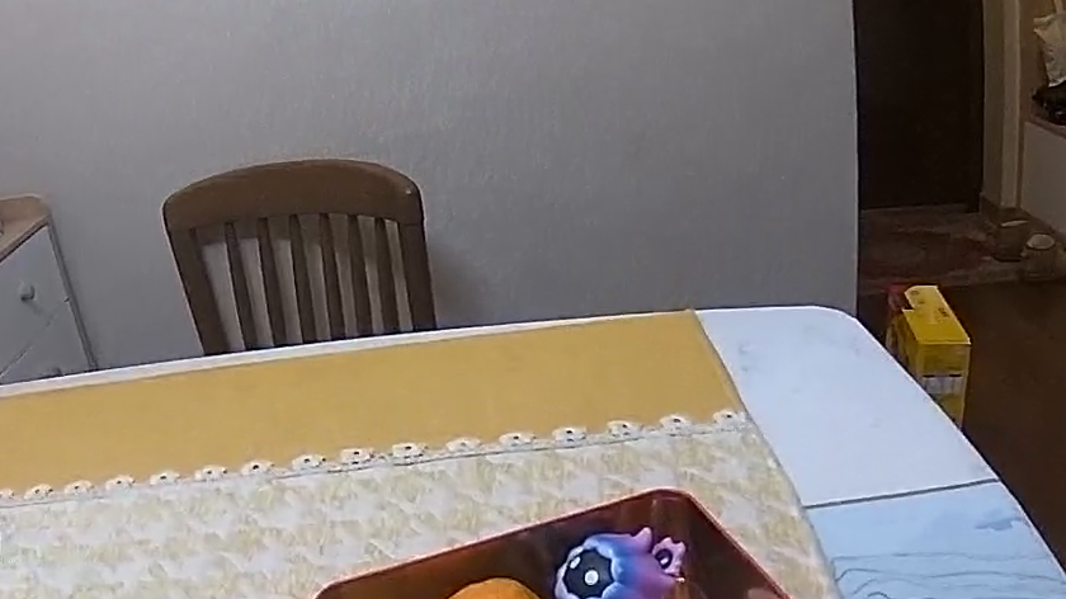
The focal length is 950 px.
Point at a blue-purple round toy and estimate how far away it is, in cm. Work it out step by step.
Pixel: (617, 581)
Edges: (559, 570), (671, 595)
Apparent size = √((671 - 559)² + (595 - 570)²) = 115 px
Physical size ≈ 5.1 cm
Distance from the camera = focal length · physical size / apparent size = 950 · 5.1 / 115 = 42.1 cm
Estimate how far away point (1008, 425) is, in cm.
184.1
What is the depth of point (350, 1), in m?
1.249
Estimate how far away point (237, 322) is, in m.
1.468
